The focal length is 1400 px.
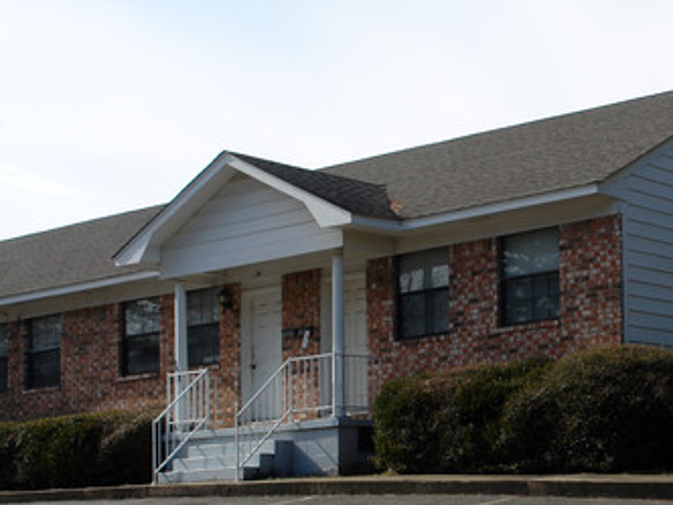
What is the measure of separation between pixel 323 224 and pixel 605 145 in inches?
154

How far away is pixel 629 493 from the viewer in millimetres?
13238

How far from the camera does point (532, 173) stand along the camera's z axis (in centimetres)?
1850

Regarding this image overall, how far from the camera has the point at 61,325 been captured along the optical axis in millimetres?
25087

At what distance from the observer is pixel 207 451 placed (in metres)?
19.6

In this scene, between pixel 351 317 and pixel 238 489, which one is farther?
pixel 351 317

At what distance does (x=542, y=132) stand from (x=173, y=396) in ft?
23.0

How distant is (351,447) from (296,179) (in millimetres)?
3750

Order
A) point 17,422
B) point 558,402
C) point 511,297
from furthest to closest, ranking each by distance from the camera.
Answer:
point 17,422
point 511,297
point 558,402

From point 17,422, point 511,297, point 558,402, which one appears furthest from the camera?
point 17,422

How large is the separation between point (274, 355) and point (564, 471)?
730 centimetres

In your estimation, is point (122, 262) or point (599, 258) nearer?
point (599, 258)

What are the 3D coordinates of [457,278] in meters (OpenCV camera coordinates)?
(1.62, 0.35, 18.79)

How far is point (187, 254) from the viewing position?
21.1 metres

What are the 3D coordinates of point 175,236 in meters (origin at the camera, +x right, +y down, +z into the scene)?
(-2.45, -0.25, 21.36)

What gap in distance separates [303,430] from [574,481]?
5.74 m

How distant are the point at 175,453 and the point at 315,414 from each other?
2.07 metres

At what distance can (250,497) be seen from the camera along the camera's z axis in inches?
653

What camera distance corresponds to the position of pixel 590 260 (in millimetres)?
17417

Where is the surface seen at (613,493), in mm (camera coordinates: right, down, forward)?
(2652, 2312, 13340)

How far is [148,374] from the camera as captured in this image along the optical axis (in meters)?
23.4

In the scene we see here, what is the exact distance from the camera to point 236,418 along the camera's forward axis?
776 inches

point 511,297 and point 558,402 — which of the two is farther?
point 511,297
